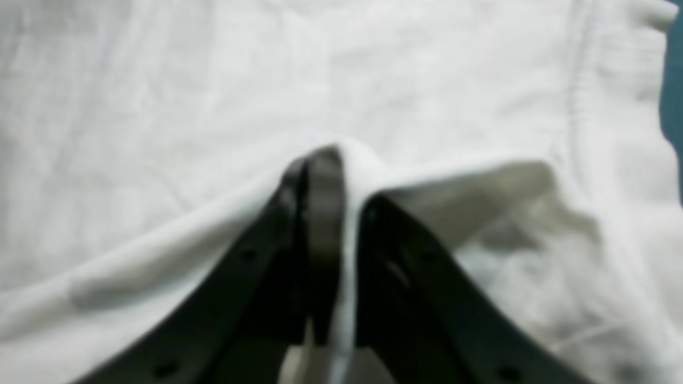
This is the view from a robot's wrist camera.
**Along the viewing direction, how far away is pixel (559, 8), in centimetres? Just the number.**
18.8

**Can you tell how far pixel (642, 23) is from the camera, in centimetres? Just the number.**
17.6

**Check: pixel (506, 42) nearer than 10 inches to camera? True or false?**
true

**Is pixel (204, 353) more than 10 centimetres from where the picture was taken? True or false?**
false

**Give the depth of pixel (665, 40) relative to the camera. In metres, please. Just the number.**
0.172

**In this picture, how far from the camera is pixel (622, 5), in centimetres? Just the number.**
18.0

